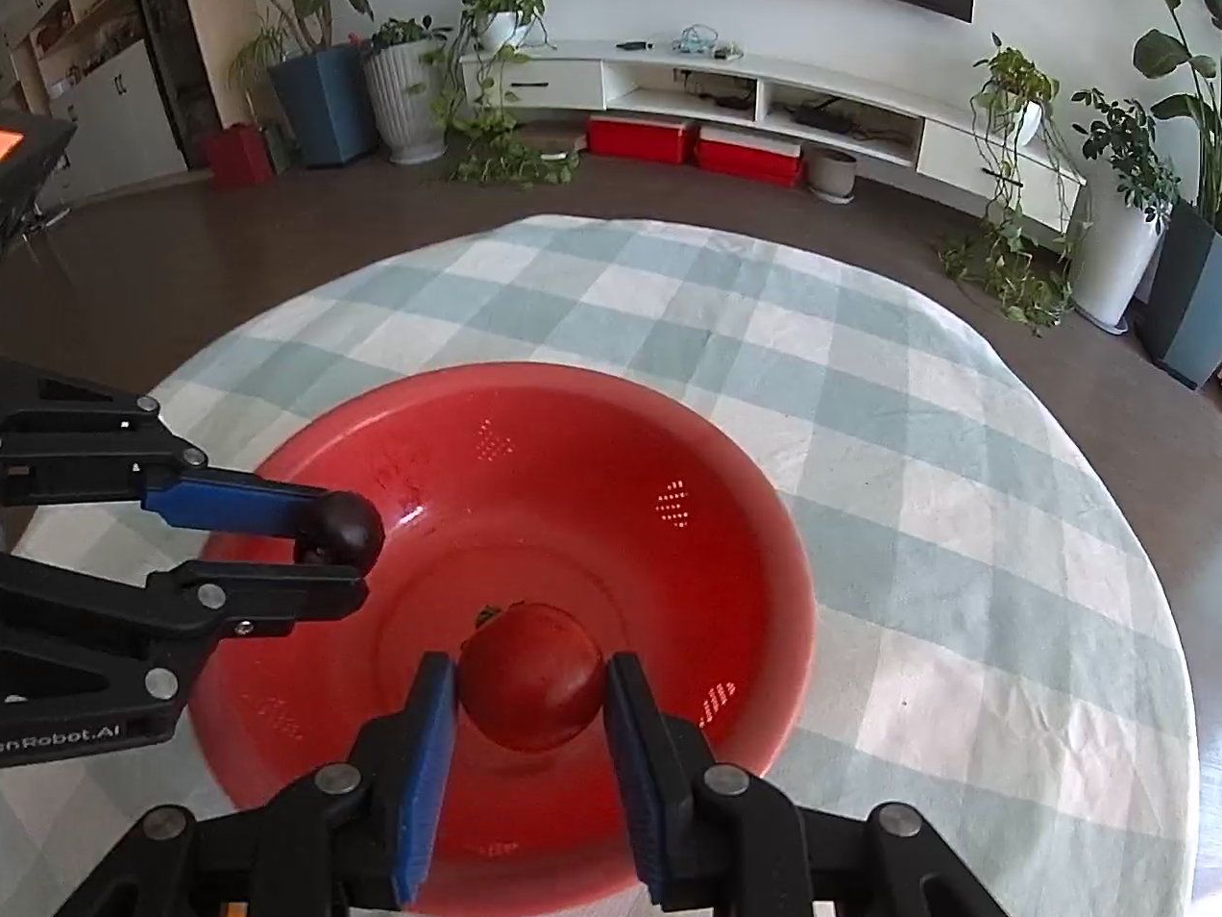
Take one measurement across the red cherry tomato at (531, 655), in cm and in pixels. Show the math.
True size ≈ 3.1 cm
Endpoints: (531, 603), (531, 751)
Size in pixels = 751 - 603 = 148 px
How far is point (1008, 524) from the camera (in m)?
0.226
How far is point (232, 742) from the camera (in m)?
0.143
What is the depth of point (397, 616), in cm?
22.7
